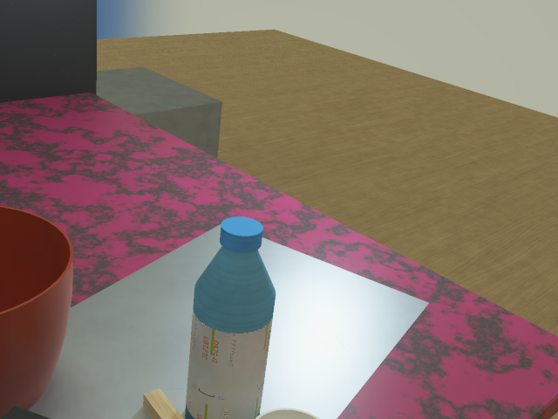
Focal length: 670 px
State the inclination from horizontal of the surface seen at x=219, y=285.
about 64 deg

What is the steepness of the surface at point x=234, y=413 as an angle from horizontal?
about 90 deg

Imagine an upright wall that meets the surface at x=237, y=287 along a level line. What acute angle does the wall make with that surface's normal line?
about 64 deg

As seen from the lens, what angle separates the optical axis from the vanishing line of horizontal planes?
about 25 deg

